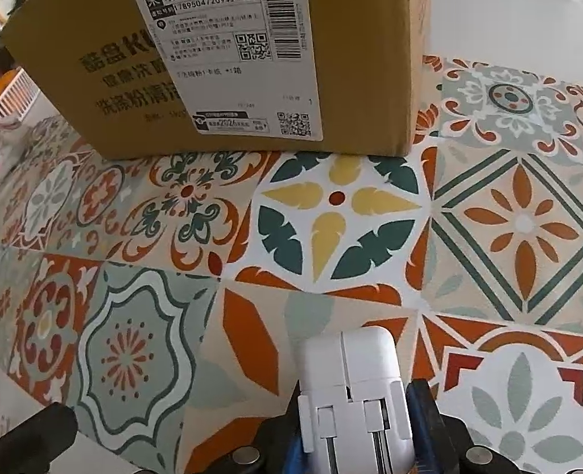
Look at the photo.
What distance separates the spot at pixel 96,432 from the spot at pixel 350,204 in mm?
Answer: 181
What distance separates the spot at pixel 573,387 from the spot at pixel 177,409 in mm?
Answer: 173
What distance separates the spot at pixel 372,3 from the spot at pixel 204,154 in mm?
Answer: 146
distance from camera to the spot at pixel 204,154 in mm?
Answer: 221
